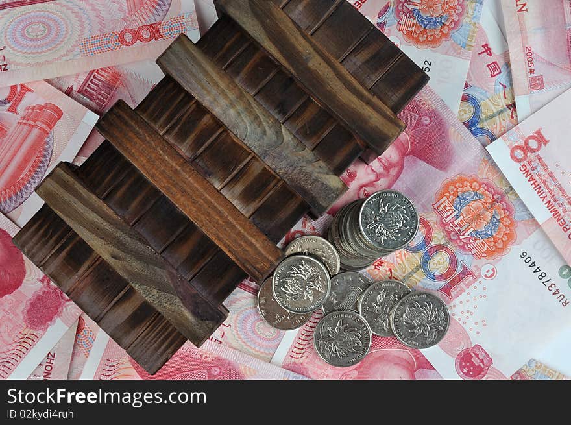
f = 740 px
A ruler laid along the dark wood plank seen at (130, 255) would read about 80 mm.
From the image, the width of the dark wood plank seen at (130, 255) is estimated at 15 mm.
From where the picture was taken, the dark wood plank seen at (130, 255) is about 262 mm away.
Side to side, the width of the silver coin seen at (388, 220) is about 25 mm.
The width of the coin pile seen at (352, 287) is 78 mm.
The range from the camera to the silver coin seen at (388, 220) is 311 mm.
